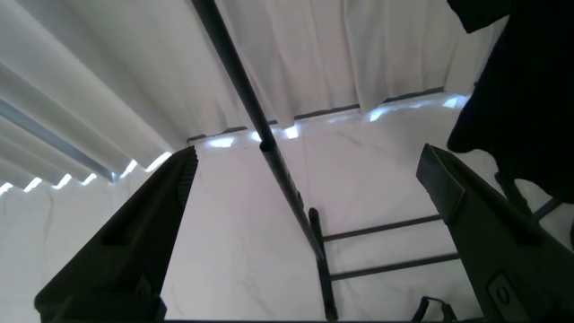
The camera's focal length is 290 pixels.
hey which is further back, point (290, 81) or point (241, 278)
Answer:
Point (290, 81)
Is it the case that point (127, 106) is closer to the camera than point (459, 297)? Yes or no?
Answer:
No
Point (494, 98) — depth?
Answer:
56.6cm
